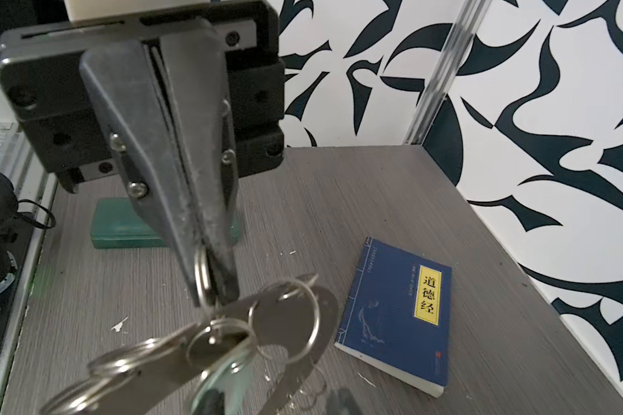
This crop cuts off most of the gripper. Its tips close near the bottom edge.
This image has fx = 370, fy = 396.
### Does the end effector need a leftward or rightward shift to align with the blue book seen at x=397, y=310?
From what I can see, right.

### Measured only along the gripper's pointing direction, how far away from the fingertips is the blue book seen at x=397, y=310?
About 30.9 centimetres along the axis.

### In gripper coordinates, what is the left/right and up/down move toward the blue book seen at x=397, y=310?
The gripper should go 16.0 centimetres right and 26.2 centimetres down.

